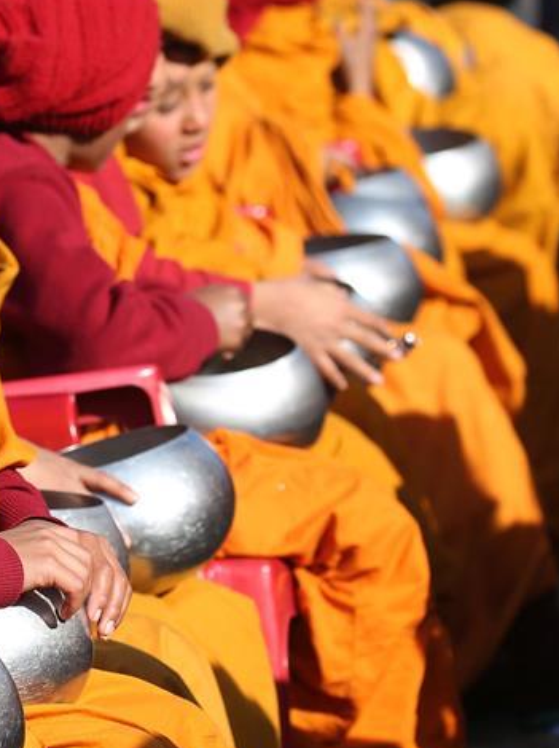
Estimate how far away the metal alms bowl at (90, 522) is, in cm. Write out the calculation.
Edge pixels: (41, 492), (128, 556)
Physical size ≈ 16.4 cm
Apparent size = √((128 - 41)² + (556 - 492)²) = 108 px
Focal length ≈ 4520 px
Distance = focal length · physical size / apparent size = 4520 · 16.4 / 108 = 686.4 cm
